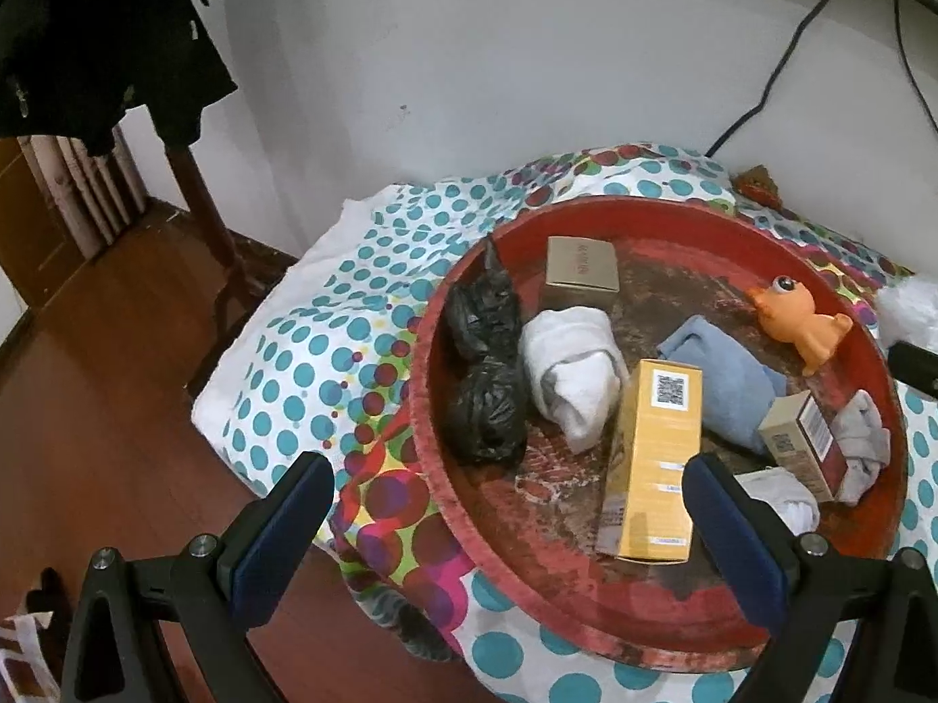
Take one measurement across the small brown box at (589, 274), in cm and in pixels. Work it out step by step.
Actual size ≈ 4.3 cm
Opposite edges: (546, 272), (618, 276)
Size in pixels = √((618 - 546)² + (276 - 272)²) = 72 px
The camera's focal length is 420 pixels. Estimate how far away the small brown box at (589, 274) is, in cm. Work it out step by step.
Distance = focal length × actual size / size in pixels = 420 × 4.3 / 72 = 25.1 cm
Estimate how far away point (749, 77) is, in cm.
31.9
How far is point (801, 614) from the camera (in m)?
0.045
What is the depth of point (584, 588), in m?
0.169
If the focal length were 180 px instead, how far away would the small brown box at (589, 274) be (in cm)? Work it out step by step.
Distance = focal length × actual size / size in pixels = 180 × 4.3 / 72 = 10.8 cm
